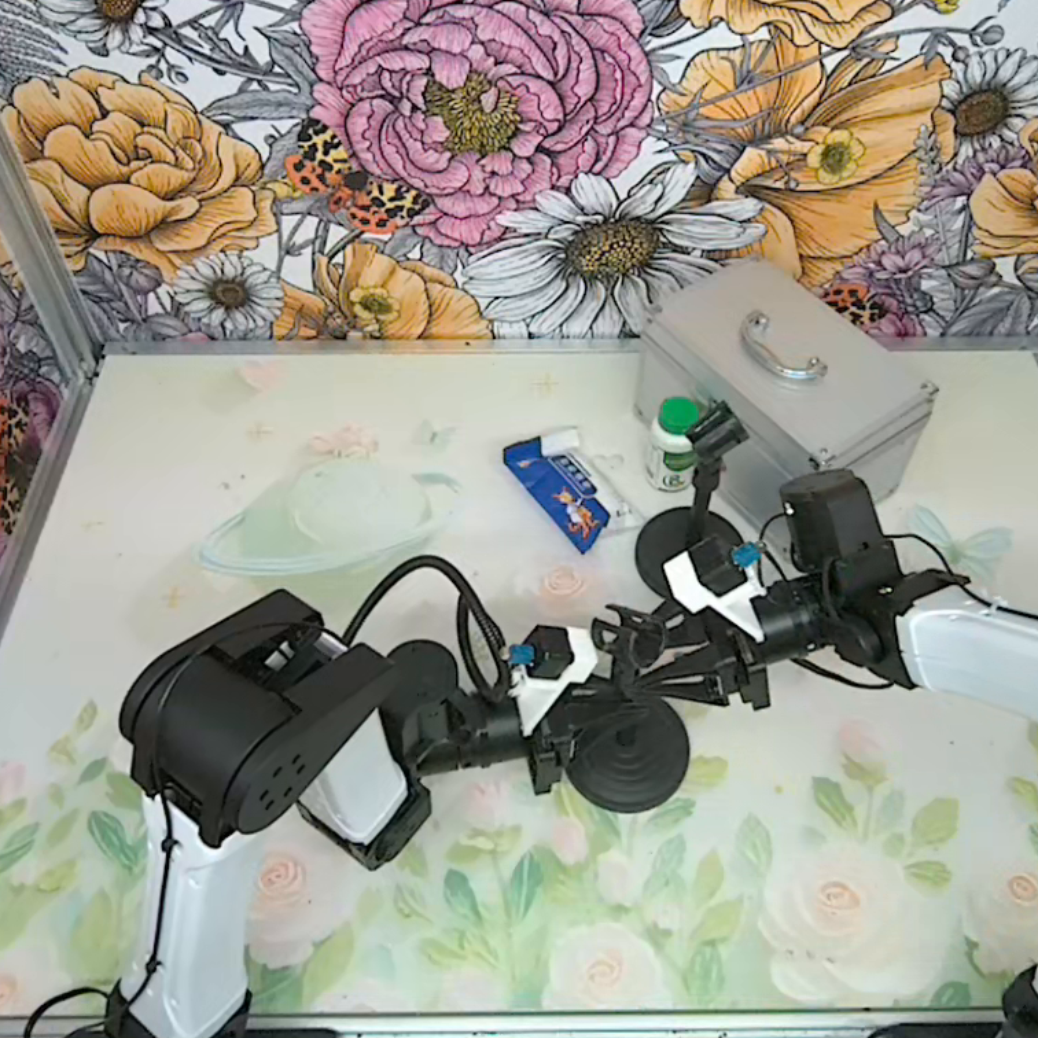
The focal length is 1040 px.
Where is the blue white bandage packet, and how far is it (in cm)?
(554, 466), 107.9 cm
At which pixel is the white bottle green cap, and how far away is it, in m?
(669, 464), 1.072 m
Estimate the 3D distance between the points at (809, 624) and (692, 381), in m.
0.332
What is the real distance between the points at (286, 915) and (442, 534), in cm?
38.3
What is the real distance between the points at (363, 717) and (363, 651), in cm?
3.7
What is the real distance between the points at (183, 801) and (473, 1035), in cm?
37.3
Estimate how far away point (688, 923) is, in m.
0.832
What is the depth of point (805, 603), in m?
0.775
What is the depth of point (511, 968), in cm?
80.9
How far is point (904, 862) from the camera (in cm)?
86.2
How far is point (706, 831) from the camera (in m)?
0.876
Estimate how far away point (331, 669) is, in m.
0.582
